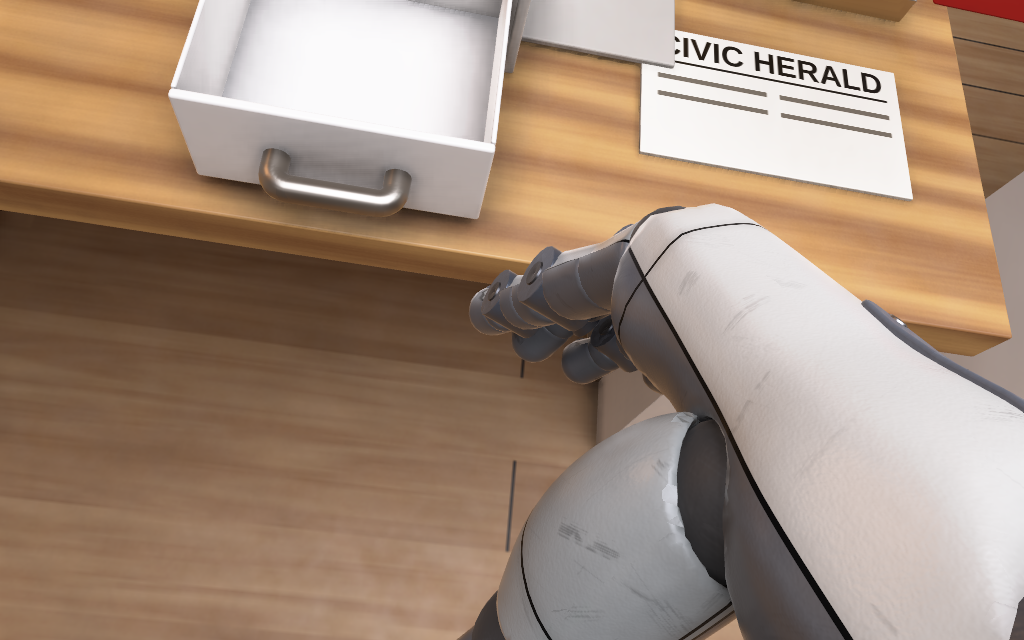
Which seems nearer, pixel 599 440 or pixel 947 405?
pixel 947 405

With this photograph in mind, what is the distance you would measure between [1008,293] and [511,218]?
1054 millimetres

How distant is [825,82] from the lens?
0.589m

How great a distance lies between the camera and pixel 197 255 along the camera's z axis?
1247 millimetres

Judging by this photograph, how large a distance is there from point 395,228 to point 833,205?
316 millimetres

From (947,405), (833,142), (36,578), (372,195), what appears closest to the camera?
(947,405)

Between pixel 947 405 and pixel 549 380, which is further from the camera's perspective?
pixel 549 380

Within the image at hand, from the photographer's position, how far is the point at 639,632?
3.94 inches

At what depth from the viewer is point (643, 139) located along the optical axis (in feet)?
1.763

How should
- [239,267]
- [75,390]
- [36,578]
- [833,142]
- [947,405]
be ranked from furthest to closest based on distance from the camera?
[239,267] > [75,390] > [36,578] > [833,142] > [947,405]

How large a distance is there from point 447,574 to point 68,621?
1.681 feet

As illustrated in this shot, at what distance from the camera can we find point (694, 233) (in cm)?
12.6

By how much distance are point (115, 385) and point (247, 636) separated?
42.4 centimetres

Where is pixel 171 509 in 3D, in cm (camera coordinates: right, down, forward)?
(-49.2, 27.4, 109.0)

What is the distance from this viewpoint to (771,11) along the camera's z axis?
2.019 feet

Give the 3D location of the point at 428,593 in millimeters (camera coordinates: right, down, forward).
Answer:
(-122, 400, 1104)

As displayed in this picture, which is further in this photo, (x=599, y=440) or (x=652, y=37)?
(x=599, y=440)

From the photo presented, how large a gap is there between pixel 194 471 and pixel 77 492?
15.8cm

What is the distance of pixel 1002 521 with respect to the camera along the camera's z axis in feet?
0.223

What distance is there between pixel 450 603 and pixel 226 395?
1.525 ft

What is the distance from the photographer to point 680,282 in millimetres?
118

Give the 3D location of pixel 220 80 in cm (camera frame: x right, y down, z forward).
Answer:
(-18.2, -14.9, 47.0)

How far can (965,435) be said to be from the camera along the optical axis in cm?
7.5
